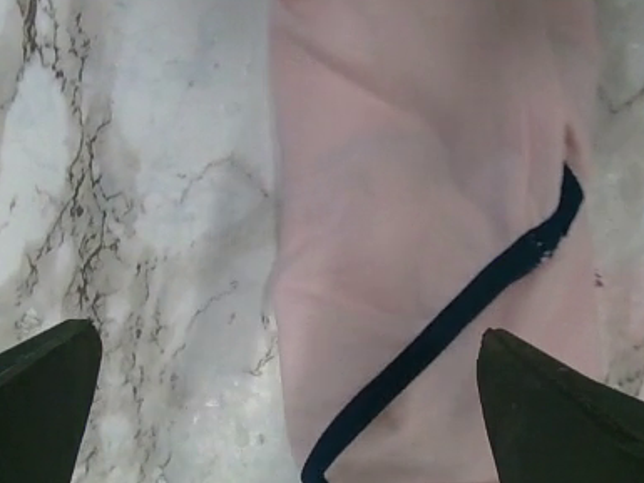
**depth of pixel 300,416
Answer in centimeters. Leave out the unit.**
19.6

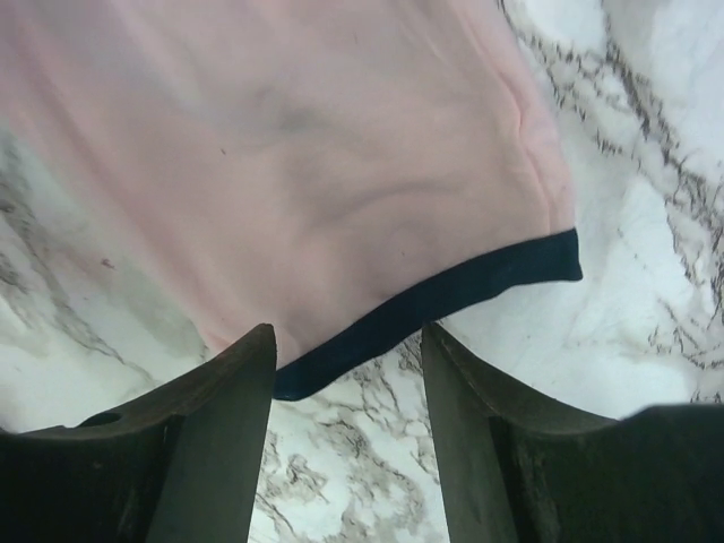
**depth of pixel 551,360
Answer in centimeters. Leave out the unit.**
18.6

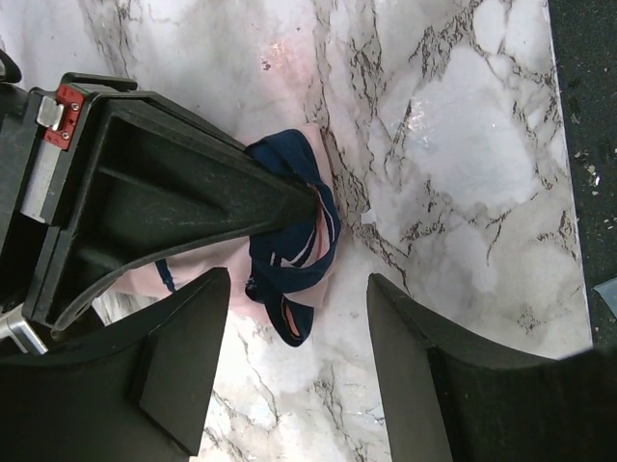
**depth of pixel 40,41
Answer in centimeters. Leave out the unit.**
24.0

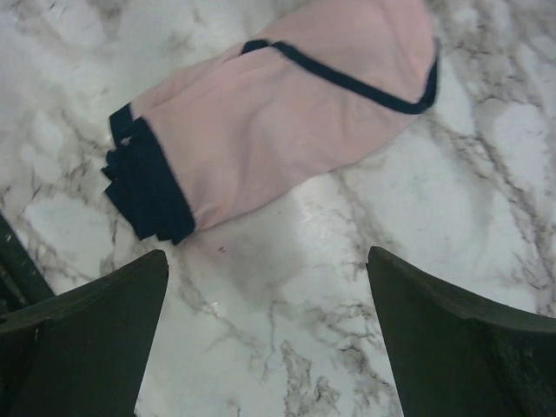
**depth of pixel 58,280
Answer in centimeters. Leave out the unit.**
21.4

